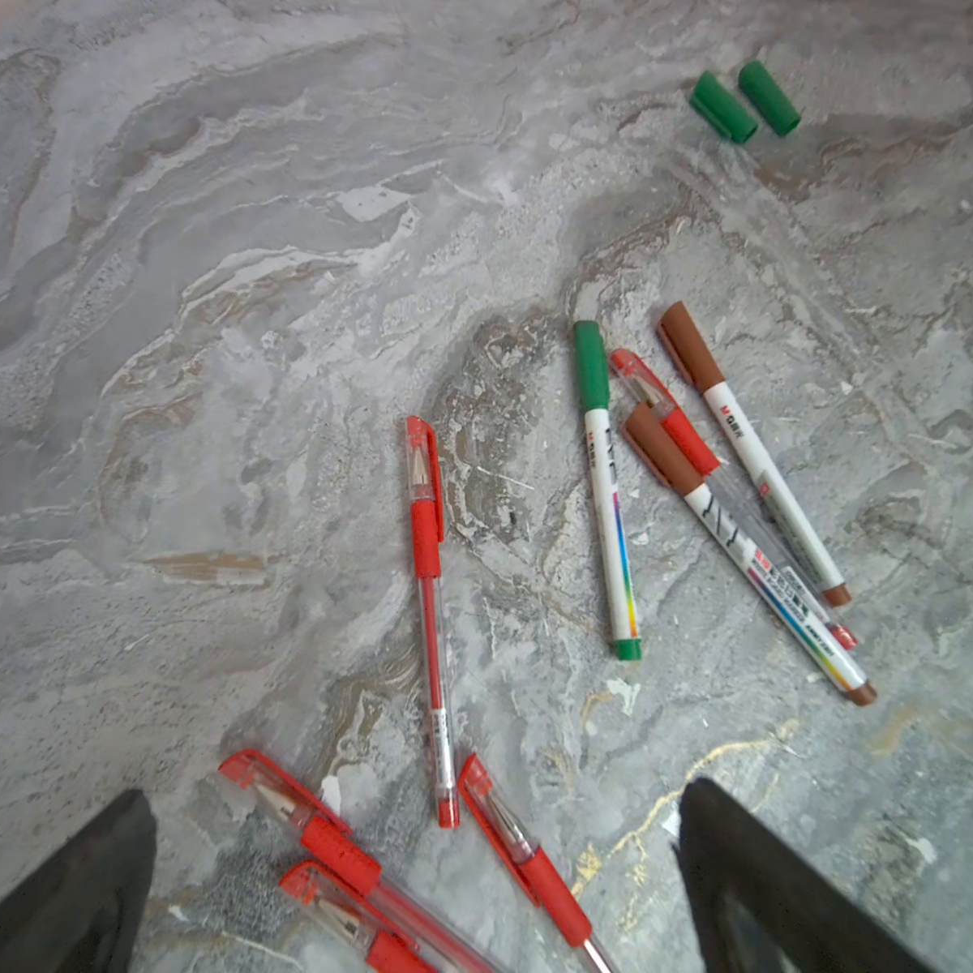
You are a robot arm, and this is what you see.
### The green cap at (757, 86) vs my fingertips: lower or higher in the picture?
Higher

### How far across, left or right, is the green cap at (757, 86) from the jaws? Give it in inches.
Right: 7.3 inches

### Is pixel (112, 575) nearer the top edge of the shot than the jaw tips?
Yes

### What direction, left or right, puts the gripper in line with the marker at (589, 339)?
Right

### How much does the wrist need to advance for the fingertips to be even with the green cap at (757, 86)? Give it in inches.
About 11.7 inches

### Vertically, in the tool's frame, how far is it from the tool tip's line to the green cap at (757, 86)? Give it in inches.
Up: 5.6 inches

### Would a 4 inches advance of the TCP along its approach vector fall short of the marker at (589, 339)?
Yes

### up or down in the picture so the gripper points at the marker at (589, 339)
Up

